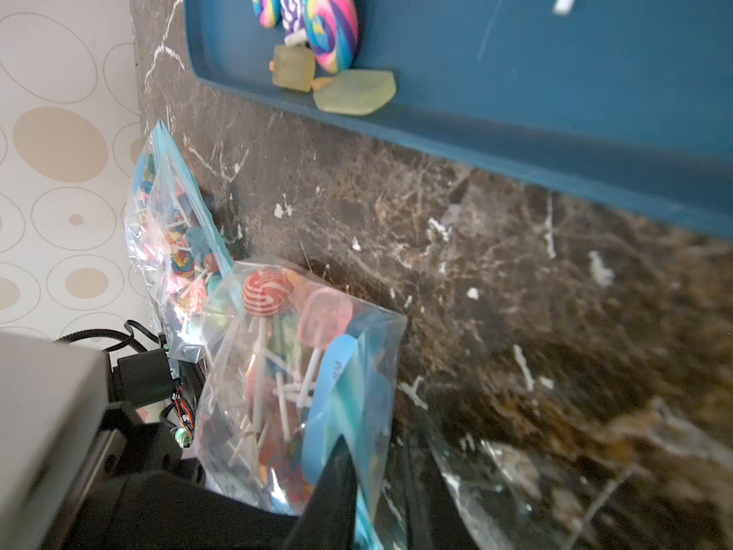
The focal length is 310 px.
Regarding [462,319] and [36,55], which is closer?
[462,319]

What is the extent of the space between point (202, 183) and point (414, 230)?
0.782 feet

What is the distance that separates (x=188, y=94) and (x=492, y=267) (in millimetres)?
302

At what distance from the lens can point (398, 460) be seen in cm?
11.5

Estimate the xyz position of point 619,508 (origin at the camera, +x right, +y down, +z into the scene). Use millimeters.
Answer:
(53, 45, 62)

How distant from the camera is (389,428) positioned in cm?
10.6

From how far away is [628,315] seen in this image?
0.057 meters

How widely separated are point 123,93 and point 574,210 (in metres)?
0.693

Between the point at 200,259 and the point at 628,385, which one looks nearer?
the point at 628,385

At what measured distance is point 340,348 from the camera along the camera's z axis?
10.4cm

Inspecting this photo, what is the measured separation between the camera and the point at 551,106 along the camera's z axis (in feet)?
0.194

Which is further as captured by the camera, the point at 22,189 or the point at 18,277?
the point at 18,277

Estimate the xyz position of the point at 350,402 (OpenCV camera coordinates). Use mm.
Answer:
(-5, 36, 94)

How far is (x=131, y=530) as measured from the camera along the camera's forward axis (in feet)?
0.318

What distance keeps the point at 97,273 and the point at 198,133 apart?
499mm

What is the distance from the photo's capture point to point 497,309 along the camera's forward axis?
0.256 feet

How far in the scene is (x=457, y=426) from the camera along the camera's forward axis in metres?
0.092
